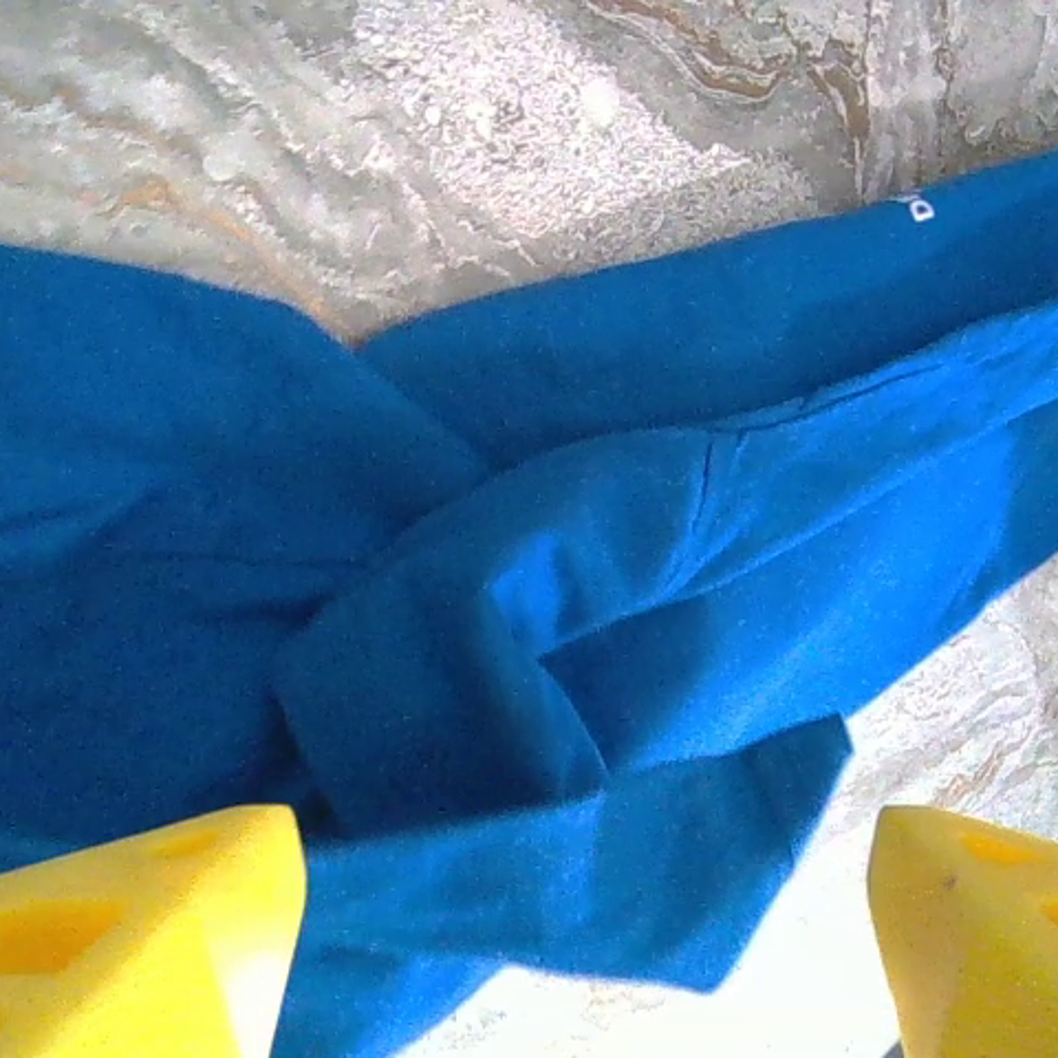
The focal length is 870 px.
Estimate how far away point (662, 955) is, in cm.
15.0
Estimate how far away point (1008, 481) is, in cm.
31.8
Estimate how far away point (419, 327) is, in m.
0.200
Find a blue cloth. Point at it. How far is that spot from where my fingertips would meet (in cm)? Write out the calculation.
Where the fingertips would meet: pixel (585, 855), depth ≈ 9.3 cm
Blue cloth: pixel (530, 585), depth ≈ 16.7 cm
Ahead = object depth − fingertip depth = 16.7 − 9.3 = 7.4 cm
Right of the fingertips ≈ -1.0 cm
Down from the fingertips ≈ -2.4 cm
Straight-line distance = √(ahead² + right² + down²) = √(7.4² + (-1.0)² + (-2.4)²) = 7.8 cm
